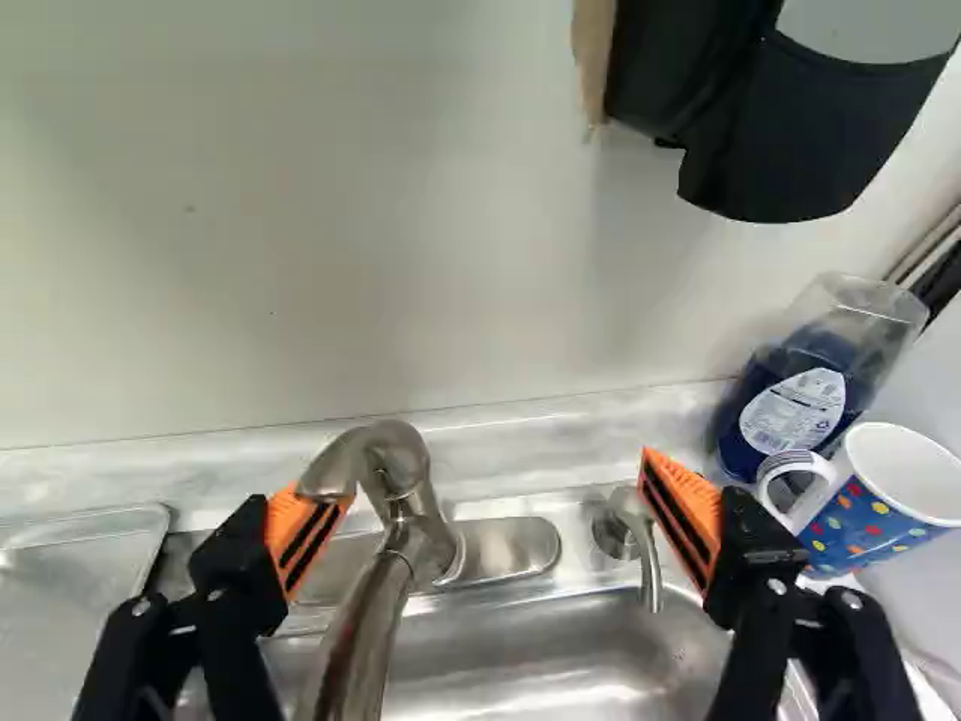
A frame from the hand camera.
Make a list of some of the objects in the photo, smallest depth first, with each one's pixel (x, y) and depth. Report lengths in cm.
metal faucet: [389, 460]; 21.7 cm
polka dot mug: [888, 490]; 24.4 cm
blue dish soap bottle: [841, 338]; 26.4 cm
stainless steel sink: [575, 640]; 31.7 cm
metal faucet: [623, 529]; 34.1 cm

